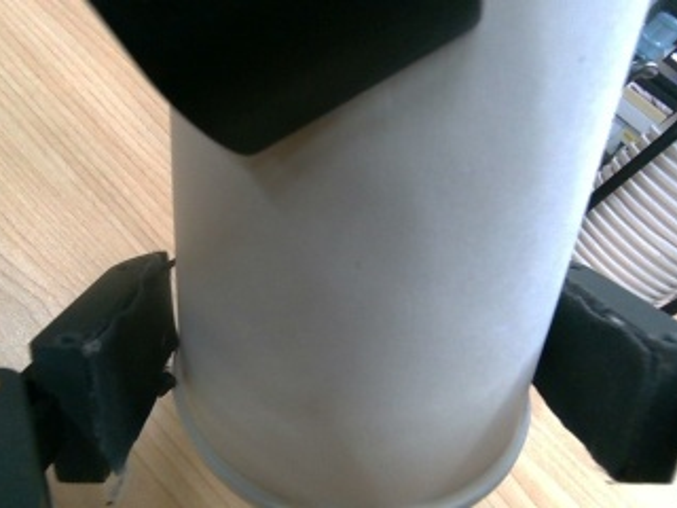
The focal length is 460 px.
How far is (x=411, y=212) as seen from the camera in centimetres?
5.1

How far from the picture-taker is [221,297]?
0.06 metres

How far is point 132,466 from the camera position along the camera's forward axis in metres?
0.11

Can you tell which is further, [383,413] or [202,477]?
[202,477]

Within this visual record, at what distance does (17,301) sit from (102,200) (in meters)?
0.05

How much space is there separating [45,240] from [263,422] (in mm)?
110

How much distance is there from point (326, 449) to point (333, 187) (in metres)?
0.04

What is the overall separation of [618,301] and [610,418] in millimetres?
18

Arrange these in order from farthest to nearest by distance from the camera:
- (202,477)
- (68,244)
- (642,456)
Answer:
(68,244)
(202,477)
(642,456)

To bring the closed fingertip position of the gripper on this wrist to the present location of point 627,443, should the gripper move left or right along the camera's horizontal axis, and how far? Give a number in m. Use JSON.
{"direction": "right", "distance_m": 0.041}

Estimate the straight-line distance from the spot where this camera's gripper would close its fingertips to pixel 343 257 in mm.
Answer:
60

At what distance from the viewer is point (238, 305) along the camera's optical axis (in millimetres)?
61

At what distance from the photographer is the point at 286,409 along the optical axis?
6.7cm

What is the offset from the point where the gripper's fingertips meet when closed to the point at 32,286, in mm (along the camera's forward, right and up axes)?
(14, -89, -3)

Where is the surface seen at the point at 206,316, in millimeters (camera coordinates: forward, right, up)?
(66, -20, -9)

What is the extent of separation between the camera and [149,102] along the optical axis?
217mm

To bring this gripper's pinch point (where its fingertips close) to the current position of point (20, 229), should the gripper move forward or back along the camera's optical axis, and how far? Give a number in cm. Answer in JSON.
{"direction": "forward", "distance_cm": 2.3}

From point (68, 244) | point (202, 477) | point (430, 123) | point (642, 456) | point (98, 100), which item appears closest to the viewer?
point (430, 123)

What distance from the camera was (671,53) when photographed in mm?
1483

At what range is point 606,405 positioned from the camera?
7.2 centimetres

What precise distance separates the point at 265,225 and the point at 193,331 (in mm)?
28

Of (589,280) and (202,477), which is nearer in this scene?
(589,280)

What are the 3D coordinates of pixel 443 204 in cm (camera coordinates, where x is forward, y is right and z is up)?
(5.1, 1.1, 0.5)

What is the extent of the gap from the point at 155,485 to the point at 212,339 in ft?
0.22

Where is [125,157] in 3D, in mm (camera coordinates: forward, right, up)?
(183, -88, 40)

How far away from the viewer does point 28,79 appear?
0.18 m
